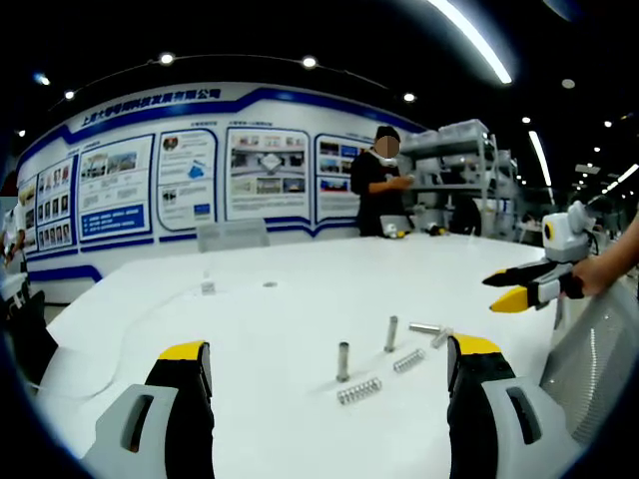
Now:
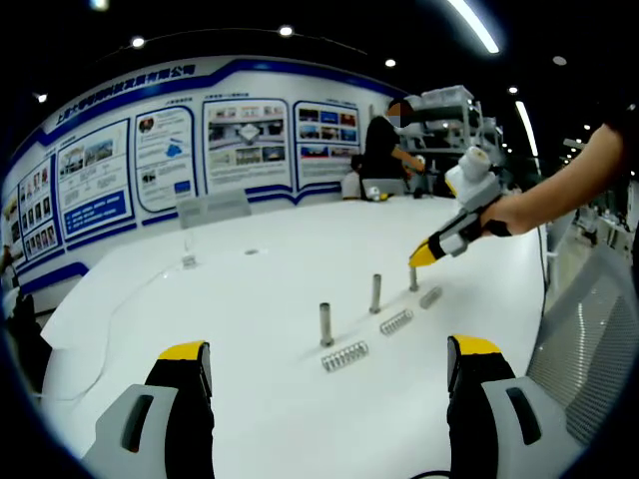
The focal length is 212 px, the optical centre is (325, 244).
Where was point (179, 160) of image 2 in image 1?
[200, 182]
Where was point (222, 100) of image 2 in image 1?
[245, 127]
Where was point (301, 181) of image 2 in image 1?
[319, 214]
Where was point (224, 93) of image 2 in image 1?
[248, 120]
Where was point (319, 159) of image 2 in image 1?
[338, 193]
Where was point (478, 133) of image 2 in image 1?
[494, 166]
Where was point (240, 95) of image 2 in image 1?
[263, 124]
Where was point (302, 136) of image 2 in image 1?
[322, 169]
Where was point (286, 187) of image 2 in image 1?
[304, 219]
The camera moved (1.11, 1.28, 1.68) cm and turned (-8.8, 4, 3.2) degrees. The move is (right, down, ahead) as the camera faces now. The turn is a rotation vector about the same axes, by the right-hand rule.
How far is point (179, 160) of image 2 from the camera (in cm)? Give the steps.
Same point in image 1: (200, 182)
Lens distortion: too large to triangulate
Estimated depth ≈ 159.7 cm
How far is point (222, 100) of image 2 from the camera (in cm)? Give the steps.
Same point in image 1: (245, 127)
Lens distortion: too large to triangulate
Estimated depth ≈ 162.5 cm
